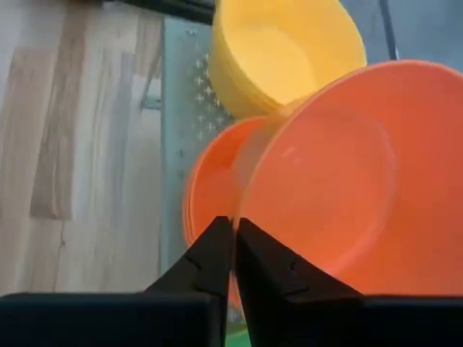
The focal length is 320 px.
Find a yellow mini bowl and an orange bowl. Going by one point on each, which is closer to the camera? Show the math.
Yellow mini bowl: at (287, 47), depth ≈ 25.6 cm
Orange bowl: at (398, 234), depth ≈ 15.3 cm
Comparison: 15.3 < 25.6
Closer to the camera: orange bowl
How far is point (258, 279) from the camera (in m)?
0.07
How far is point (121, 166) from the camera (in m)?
0.35
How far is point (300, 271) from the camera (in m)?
0.07
